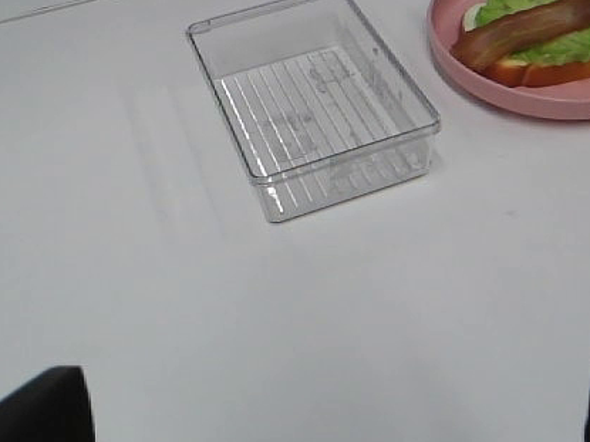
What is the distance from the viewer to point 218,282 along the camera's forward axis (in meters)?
0.451

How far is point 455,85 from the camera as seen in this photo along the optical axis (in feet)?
1.824

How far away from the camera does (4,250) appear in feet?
1.600

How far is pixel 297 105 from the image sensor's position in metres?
0.558

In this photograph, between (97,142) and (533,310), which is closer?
(533,310)

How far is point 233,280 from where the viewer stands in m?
0.451

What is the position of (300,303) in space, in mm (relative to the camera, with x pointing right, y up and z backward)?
(4, -51, -434)

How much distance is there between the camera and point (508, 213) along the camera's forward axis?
46.4 centimetres

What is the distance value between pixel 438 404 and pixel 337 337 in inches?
2.79

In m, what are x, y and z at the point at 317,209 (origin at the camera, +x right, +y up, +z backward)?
(0.016, 0.008, -0.481)

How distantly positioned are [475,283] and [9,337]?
0.941ft

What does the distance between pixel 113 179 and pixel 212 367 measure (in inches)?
7.15

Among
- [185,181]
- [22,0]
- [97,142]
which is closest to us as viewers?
[185,181]

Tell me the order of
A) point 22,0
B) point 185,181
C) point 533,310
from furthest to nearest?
point 22,0, point 185,181, point 533,310

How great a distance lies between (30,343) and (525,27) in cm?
42.0

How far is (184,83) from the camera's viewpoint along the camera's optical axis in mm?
591

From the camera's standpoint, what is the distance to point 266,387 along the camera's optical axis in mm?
398

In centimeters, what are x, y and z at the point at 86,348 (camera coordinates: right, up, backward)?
(-12.4, -7.6, -42.8)

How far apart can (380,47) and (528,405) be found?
28.0 centimetres

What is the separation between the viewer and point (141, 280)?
18.05 inches

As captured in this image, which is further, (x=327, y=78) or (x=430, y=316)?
(x=327, y=78)

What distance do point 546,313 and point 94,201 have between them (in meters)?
0.316

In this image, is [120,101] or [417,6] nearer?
[120,101]
